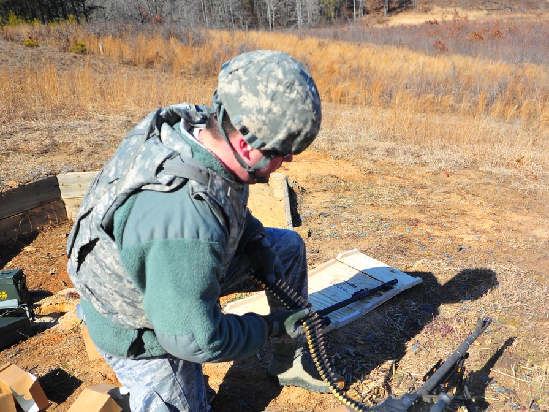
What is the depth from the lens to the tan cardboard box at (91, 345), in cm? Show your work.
Opposite edges: (82, 324), (100, 358)
True span parallel to the image plane ≈ 33.4 cm
Span in the image = √((100 - 82)² + (358 - 324)²) = 38 px
Focal length ≈ 520 px
Distance = focal length × true span / span in the image = 520 × 33.4 / 38 = 457.1 cm
